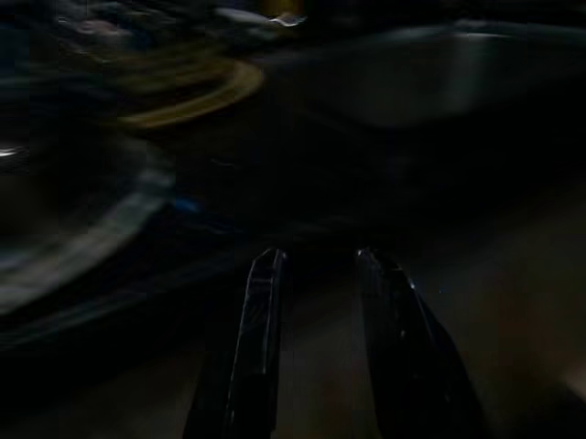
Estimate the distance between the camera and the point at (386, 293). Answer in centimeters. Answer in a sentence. The point at (386, 293) lies at roughly 8.7 cm from the camera.
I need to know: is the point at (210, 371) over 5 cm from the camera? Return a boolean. true
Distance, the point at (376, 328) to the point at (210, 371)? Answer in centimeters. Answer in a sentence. A string stretched from the point at (376, 328) to the point at (210, 371) would measure 4.2 cm.
